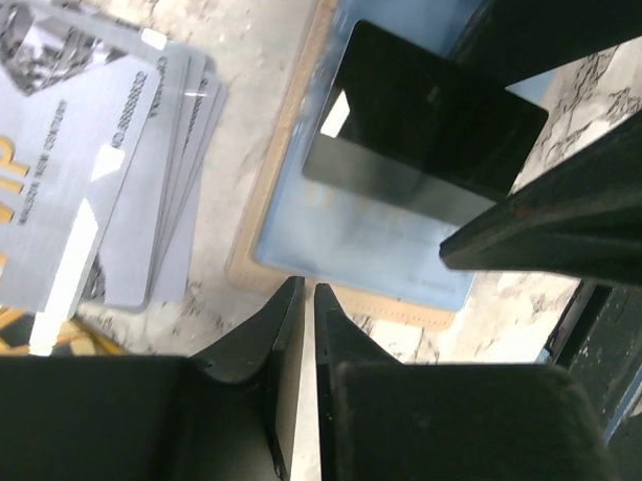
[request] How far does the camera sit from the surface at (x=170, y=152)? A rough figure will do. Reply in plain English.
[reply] From where the picture was taken, the surface at (x=170, y=152) is about 13 cm away.
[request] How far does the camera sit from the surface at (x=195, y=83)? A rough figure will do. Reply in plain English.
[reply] From where the picture was taken, the surface at (x=195, y=83) is about 13 cm away.
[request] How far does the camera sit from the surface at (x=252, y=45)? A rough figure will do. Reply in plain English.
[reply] From where the picture was taken, the surface at (x=252, y=45) is about 14 cm away.
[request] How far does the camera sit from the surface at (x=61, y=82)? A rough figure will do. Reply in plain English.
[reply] From where the picture was taken, the surface at (x=61, y=82) is about 12 cm away.
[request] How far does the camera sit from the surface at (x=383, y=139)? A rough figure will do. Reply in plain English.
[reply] From where the picture was taken, the surface at (x=383, y=139) is about 15 cm away.
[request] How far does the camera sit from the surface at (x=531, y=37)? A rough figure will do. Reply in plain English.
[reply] From where the picture was taken, the surface at (x=531, y=37) is about 13 cm away.
